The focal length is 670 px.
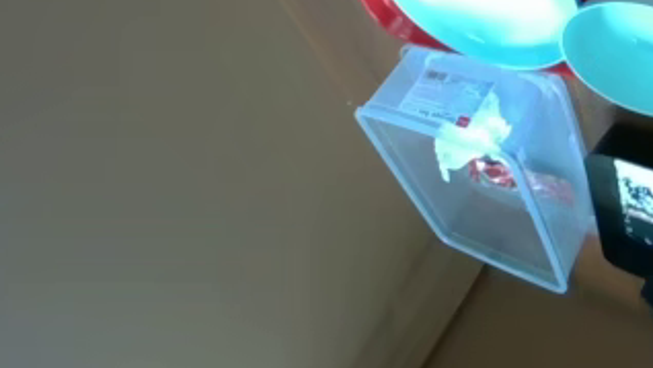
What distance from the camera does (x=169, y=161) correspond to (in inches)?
29.37

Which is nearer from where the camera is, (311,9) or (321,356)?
(311,9)

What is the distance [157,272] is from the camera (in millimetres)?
777

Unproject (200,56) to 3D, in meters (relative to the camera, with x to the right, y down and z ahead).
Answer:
(-0.140, -0.142, 0.737)

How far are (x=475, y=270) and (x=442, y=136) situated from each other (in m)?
0.61

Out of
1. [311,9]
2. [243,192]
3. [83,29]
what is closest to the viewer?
[83,29]

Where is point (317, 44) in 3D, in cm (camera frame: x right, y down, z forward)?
(-1.1, -17.8, 84.3)

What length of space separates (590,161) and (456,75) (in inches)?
5.92

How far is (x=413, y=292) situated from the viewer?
1.15 m

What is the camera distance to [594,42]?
18.79 inches

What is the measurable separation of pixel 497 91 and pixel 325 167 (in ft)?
1.22

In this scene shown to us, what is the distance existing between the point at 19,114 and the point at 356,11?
0.35 meters

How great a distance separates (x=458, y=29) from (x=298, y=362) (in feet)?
1.96

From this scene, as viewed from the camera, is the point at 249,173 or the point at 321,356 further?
the point at 321,356

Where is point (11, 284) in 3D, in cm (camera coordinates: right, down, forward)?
(-30.6, 9.8, 65.1)

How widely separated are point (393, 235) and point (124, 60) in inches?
22.34

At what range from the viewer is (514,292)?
43.92 inches

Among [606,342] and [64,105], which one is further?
[606,342]

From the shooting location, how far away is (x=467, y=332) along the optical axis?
3.688 ft

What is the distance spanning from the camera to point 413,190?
0.80m

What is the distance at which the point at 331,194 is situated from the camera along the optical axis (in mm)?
962

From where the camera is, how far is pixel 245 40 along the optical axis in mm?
776

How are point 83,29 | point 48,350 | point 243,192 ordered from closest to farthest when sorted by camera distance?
point 83,29, point 48,350, point 243,192
